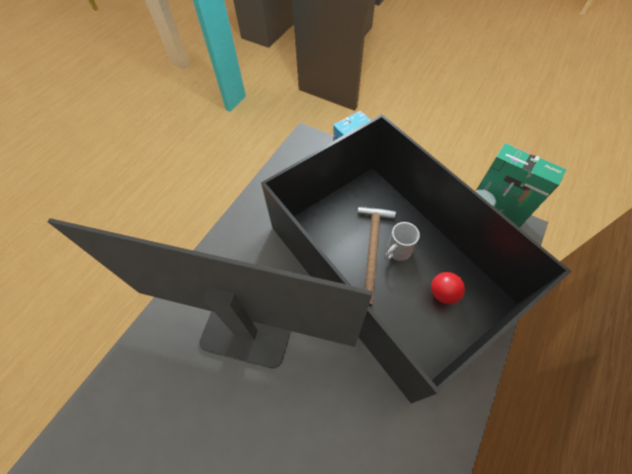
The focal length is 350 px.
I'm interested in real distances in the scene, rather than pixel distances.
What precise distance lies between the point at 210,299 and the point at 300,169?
426 millimetres

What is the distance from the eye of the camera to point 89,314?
1680 millimetres

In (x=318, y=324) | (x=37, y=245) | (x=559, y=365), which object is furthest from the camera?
(x=37, y=245)

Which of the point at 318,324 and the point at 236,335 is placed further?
the point at 236,335

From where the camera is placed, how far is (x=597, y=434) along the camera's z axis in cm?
64.5

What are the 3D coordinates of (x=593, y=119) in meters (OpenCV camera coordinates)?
(1.764, -0.742, 2.242)

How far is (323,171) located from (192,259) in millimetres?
534

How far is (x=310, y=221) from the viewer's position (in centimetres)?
107.5

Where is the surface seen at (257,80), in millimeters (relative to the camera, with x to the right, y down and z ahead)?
(-416, -1107, 2499)

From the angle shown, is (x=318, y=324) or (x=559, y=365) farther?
(x=559, y=365)

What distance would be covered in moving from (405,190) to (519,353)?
0.65 m

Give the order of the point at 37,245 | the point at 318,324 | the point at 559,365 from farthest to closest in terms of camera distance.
the point at 37,245, the point at 559,365, the point at 318,324

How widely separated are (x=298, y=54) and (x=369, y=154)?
143.6 centimetres

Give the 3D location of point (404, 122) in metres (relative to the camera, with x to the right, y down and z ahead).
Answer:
(0.566, -0.731, 2.263)

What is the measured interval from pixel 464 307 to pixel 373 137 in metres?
0.54

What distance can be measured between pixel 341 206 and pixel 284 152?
0.30m

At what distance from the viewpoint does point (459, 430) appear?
2.617ft

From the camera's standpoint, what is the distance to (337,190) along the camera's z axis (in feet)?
3.71

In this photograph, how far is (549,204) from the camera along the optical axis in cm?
193.3

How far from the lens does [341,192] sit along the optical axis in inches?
44.39

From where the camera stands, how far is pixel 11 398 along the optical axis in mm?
1504

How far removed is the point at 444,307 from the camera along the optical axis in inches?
36.80

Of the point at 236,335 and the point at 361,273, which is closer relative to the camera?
the point at 236,335
